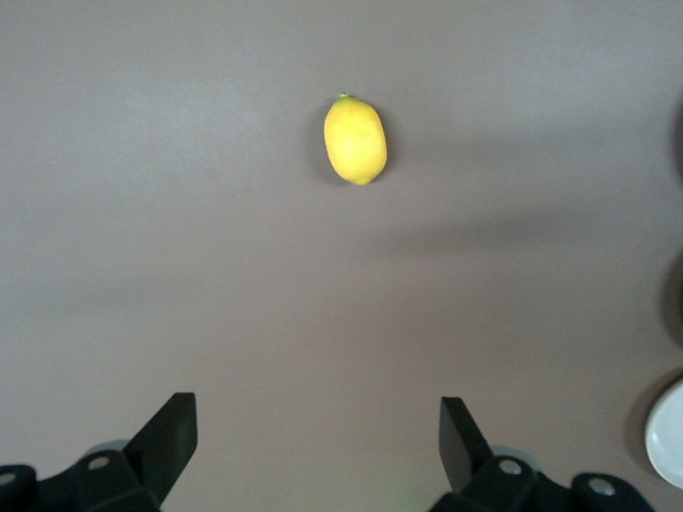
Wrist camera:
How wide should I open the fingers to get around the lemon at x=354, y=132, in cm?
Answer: 6.0
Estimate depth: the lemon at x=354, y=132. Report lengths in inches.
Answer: 16.0
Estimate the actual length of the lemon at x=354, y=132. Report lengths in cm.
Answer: 9.4
